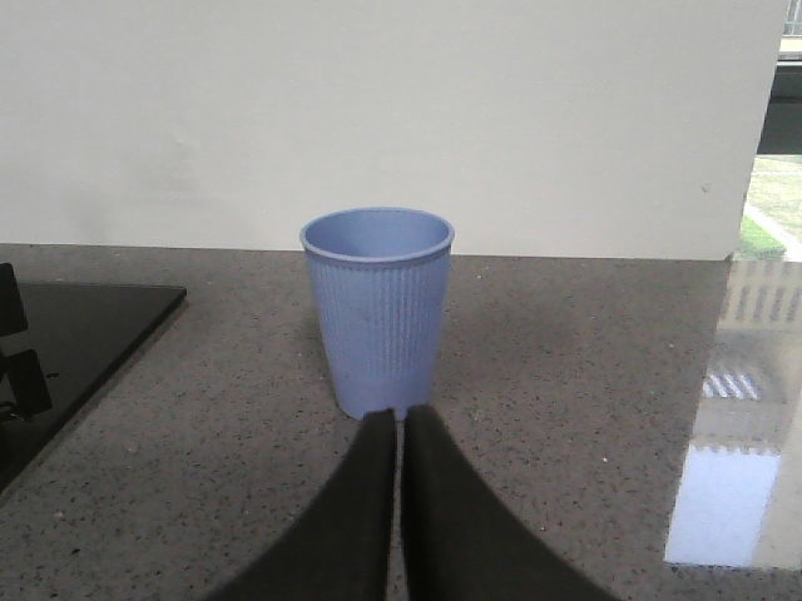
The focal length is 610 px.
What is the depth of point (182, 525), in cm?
28.6
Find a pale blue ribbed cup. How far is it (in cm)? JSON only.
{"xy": [377, 262], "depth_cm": 29.1}
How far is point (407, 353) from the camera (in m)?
0.325
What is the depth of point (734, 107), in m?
0.501
